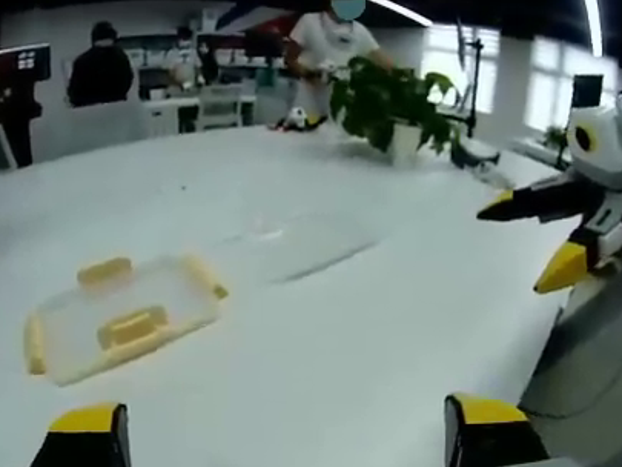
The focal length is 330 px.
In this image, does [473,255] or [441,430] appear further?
[473,255]

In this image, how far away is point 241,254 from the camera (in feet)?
1.245

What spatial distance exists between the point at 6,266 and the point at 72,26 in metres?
5.040

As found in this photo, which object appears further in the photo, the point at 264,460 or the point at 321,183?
the point at 321,183

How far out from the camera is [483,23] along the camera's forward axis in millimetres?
4076

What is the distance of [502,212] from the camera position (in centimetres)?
29.0

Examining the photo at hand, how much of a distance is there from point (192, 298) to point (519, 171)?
125.1 cm

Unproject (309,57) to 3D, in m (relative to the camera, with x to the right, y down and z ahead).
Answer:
(0.005, -0.876, 1.457)

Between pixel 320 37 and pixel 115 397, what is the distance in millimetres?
1658

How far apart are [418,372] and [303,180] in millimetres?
482

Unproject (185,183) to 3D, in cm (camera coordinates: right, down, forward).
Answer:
(-24.1, -9.9, 59.2)

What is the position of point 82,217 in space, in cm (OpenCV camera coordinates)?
(-36.6, -3.1, 43.0)

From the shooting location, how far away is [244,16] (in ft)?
14.741

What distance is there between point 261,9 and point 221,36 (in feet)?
2.860

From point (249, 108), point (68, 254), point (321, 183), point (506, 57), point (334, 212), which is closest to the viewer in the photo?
point (68, 254)

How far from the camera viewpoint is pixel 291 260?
376 mm

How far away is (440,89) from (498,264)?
2.000 feet

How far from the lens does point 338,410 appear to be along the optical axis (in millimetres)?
203

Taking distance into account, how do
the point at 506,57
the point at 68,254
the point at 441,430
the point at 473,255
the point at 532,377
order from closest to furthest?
the point at 441,430 → the point at 532,377 → the point at 68,254 → the point at 473,255 → the point at 506,57

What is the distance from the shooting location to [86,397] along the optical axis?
17.5 cm

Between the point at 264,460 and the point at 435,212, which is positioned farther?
the point at 435,212

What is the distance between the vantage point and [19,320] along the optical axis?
0.721ft

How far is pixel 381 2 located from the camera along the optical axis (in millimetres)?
4291
